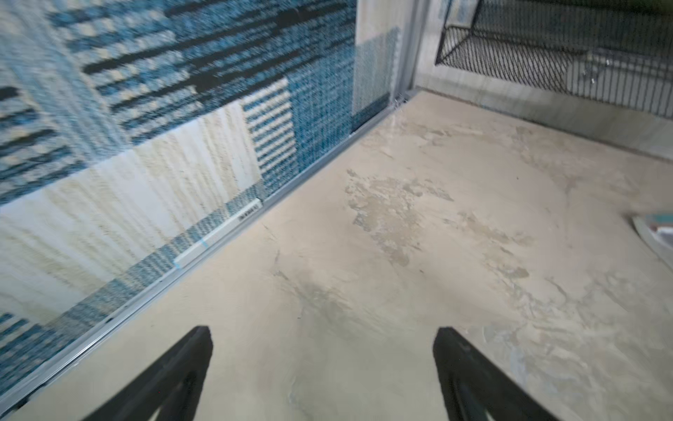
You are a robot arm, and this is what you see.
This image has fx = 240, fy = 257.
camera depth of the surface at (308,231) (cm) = 26.4
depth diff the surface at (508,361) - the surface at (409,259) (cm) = -5.8
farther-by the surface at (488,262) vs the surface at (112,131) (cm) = 3.4
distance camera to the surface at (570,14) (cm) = 31.3
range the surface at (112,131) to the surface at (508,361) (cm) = 35.5
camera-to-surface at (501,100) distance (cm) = 41.2
